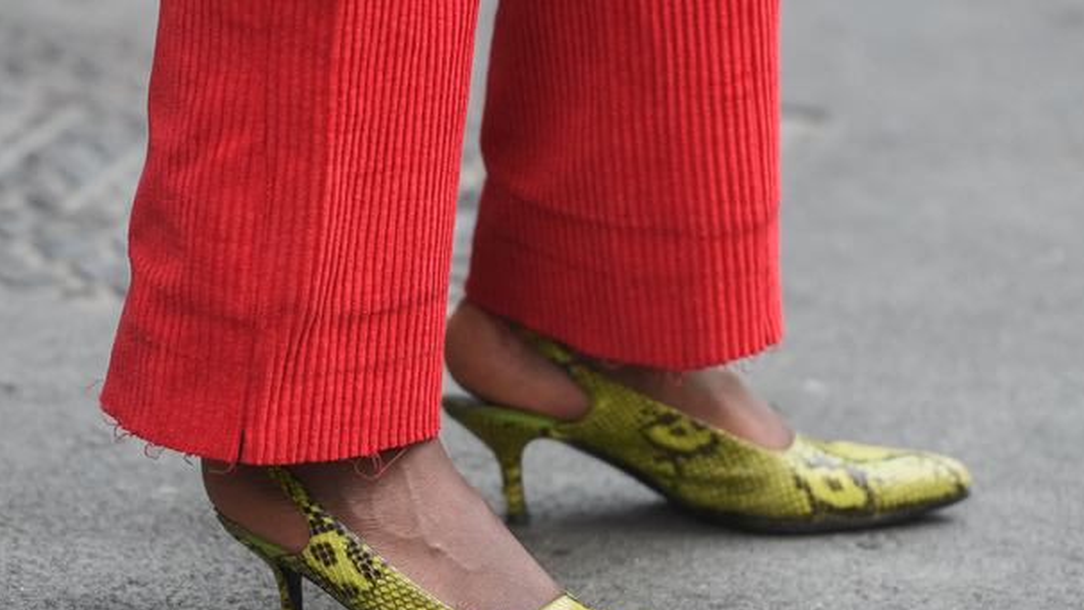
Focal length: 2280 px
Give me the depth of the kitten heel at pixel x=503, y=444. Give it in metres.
1.096m
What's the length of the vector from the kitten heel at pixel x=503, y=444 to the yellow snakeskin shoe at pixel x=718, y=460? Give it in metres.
0.103m
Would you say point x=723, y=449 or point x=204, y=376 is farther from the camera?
Point x=723, y=449
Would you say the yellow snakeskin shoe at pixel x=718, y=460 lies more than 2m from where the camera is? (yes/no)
No
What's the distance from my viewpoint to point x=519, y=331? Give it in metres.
1.085m
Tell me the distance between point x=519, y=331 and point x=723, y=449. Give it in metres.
0.112m
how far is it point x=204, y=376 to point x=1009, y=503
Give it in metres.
0.465m
